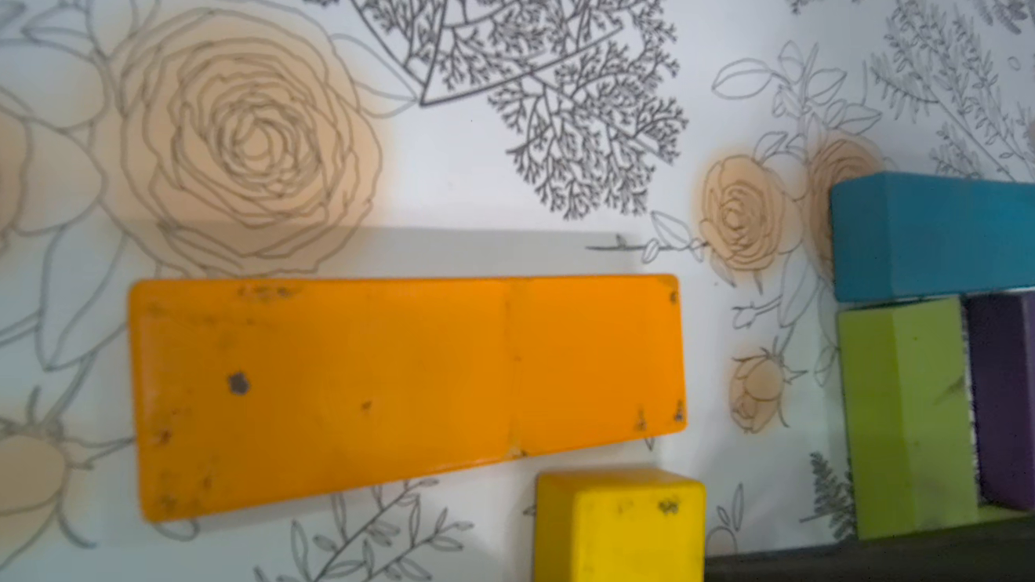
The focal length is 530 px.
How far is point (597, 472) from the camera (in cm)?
10.2
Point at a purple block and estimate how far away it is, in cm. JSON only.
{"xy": [1018, 325], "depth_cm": 15.5}
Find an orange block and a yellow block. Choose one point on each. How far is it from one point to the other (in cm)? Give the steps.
Orange block: at (302, 387), depth ≈ 7.2 cm
Yellow block: at (620, 521), depth ≈ 8.9 cm
Difference in the image plane ≈ 5.2 cm
Depth difference = 8.9 - 7.2 = 1.7 cm
Total distance = √(difference in the image plane² + depth difference²) = √(5.2² + 1.7²) = 5.5 cm
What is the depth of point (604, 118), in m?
0.110
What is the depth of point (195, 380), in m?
0.067
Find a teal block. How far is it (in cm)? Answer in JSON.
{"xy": [924, 234], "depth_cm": 13.2}
